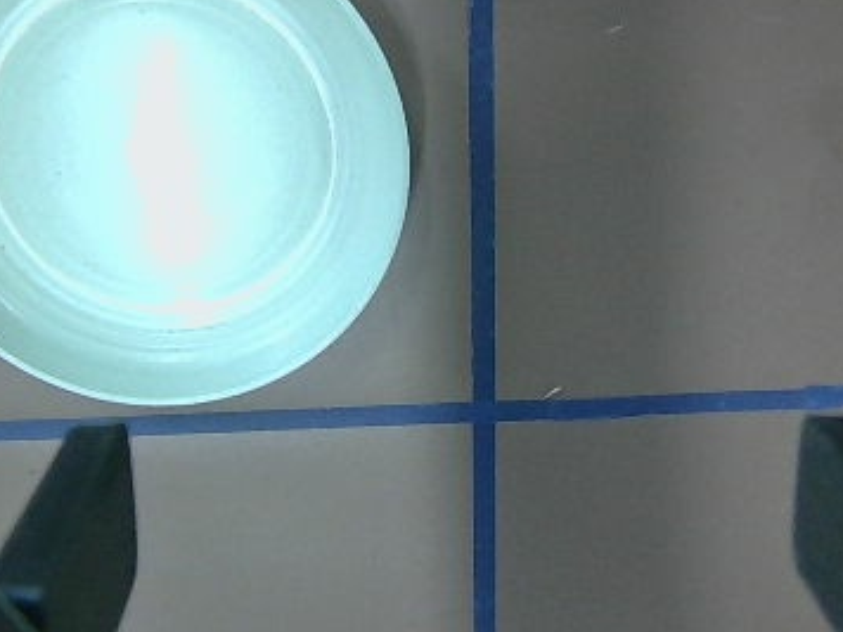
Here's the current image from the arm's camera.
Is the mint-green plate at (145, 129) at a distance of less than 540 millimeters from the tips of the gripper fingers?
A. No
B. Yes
B. Yes
